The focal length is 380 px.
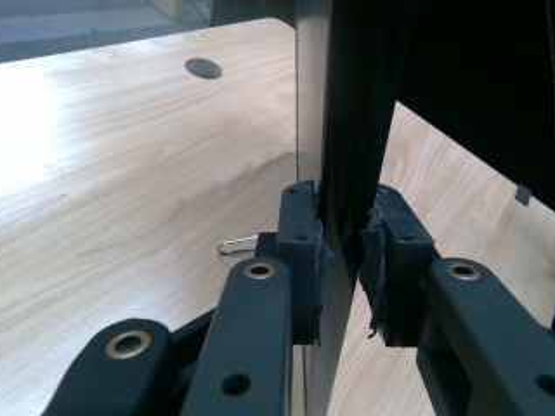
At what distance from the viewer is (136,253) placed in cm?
30.6

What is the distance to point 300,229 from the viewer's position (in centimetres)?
8.4

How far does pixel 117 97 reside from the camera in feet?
1.374

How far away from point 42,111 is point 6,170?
0.270 feet

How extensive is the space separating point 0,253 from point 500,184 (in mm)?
588

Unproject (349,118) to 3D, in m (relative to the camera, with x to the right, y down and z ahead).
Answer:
(0.014, -0.018, 0.073)

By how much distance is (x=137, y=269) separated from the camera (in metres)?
0.297

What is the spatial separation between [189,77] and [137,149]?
0.507ft

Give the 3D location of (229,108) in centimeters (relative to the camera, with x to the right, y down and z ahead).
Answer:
(-5.8, -12.2, 46.5)

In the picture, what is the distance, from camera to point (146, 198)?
34.3 centimetres

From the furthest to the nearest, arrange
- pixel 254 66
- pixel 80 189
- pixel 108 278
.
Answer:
pixel 254 66 → pixel 80 189 → pixel 108 278

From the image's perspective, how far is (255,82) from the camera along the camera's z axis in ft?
1.712

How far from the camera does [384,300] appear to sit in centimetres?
8.0

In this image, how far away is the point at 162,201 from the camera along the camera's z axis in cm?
34.5

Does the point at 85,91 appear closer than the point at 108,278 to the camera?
No

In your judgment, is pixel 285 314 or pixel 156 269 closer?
pixel 285 314

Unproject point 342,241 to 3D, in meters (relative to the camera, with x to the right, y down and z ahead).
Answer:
(0.016, 0.008, 0.090)

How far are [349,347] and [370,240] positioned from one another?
0.246m

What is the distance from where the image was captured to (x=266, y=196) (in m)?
0.386

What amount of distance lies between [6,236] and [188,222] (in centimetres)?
13.1

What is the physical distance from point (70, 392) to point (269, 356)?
0.089 feet

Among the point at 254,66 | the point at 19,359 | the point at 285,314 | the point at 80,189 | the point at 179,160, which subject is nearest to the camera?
the point at 285,314

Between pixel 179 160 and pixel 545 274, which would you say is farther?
pixel 545 274
